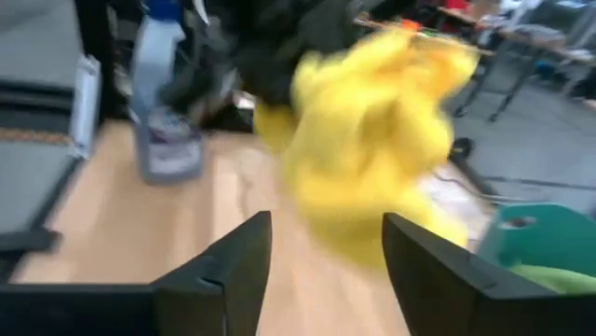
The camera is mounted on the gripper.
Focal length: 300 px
From this vantage point, how far off is the spot at pixel x=250, y=236?
A. 50 millimeters
B. 81 millimeters
C. 31 millimeters
Answer: B
How much distance separates the camera from the spot at pixel x=291, y=235?
A. 411 millimeters
B. 198 millimeters
Answer: A
Can you tell how far the spot at pixel x=363, y=59 is from the camera?
A. 136 millimeters
B. 65 millimeters
Answer: A
Depth of the spot at pixel x=145, y=228 from the viewer?
A. 364 millimeters
B. 208 millimeters
Answer: A
Distance of the spot at pixel x=235, y=48 relative to the spot at pixel x=363, y=59?
A. 79 millimeters
B. 42 millimeters
Answer: A
Which is closest to the camera between the spot at pixel x=235, y=48 and the spot at pixel x=484, y=121?
A. the spot at pixel x=484, y=121
B. the spot at pixel x=235, y=48
Answer: B
I'd like the distance from the camera to the spot at pixel x=416, y=286.
A. 47 millimeters
B. 16 millimeters
C. 80 millimeters
D. 27 millimeters
Answer: C
How far is the spot at pixel x=250, y=236 located from the spot at pixel x=145, y=228?
A. 337 millimeters
B. 228 millimeters
C. 154 millimeters
Answer: A
